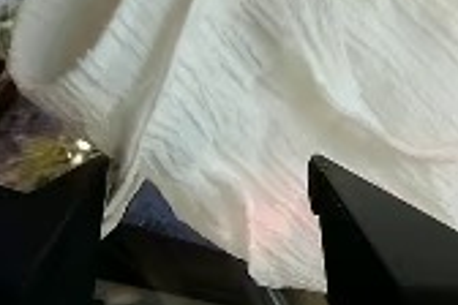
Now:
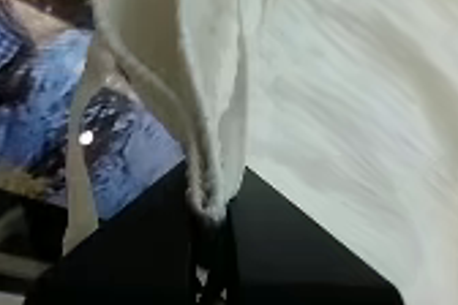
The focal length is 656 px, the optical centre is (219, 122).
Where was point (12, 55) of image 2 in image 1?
moved
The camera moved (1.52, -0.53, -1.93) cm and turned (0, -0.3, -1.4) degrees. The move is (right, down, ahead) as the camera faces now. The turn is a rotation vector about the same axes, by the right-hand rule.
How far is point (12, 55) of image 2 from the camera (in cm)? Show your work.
Same point in image 1: it moved, so can't triangulate
Depth by eye ≈ 20.1 cm
